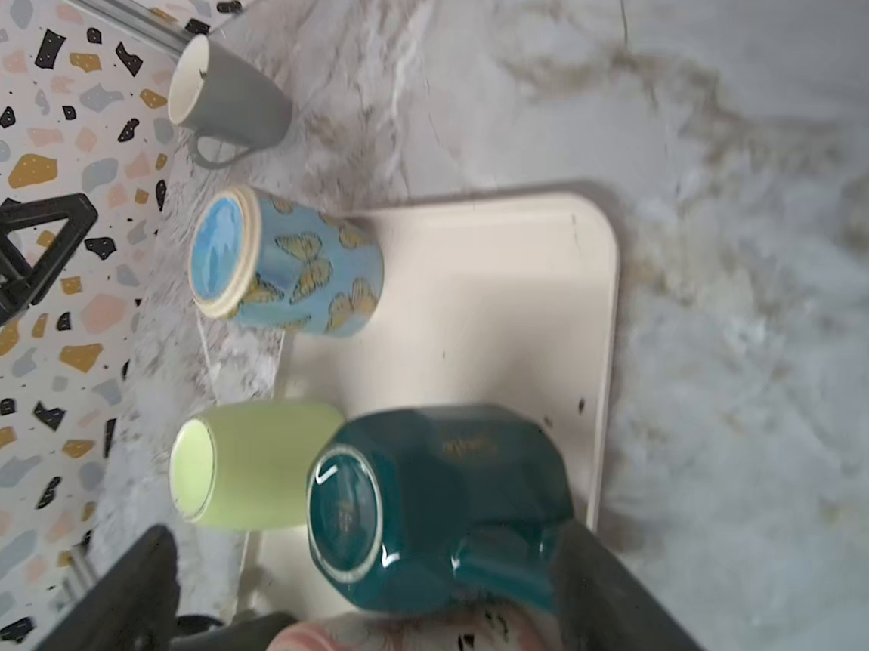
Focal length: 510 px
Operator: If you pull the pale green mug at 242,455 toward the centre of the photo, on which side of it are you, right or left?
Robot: right
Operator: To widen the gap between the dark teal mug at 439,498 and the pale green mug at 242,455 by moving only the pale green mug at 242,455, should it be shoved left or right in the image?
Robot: left
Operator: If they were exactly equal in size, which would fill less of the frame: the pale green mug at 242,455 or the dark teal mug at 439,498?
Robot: the pale green mug
